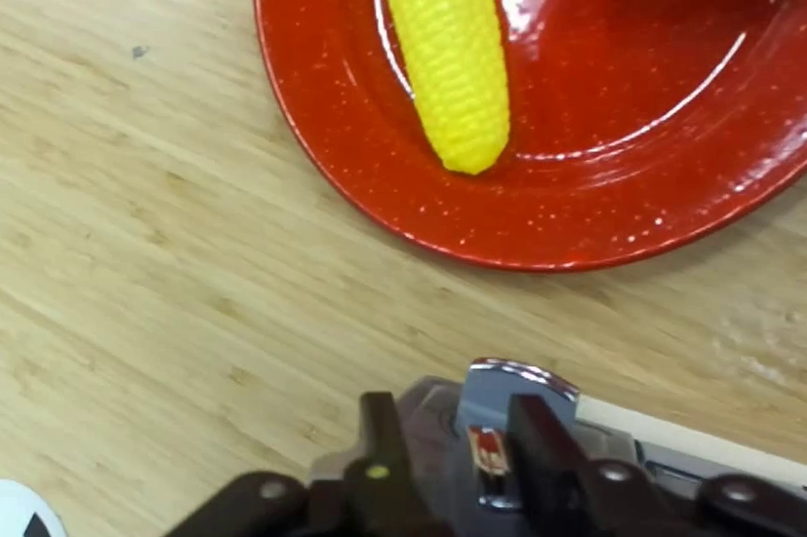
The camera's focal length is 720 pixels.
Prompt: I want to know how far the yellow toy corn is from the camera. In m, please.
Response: 0.276 m from the camera.

